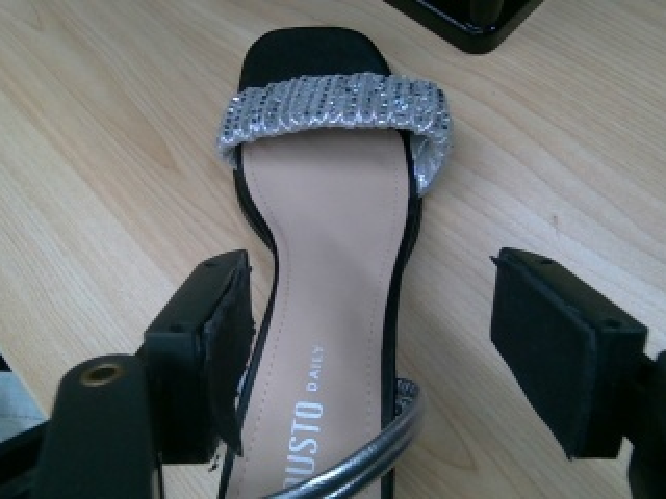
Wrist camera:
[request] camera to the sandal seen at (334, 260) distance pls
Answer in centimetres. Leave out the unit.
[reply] 17.8
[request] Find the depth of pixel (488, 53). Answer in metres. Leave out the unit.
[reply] 0.227
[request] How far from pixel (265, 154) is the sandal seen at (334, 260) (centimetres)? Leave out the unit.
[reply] 6.5
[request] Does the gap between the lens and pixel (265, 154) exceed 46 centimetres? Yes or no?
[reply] no
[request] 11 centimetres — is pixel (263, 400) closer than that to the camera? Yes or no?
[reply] no
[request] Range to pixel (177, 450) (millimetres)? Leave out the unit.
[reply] 77
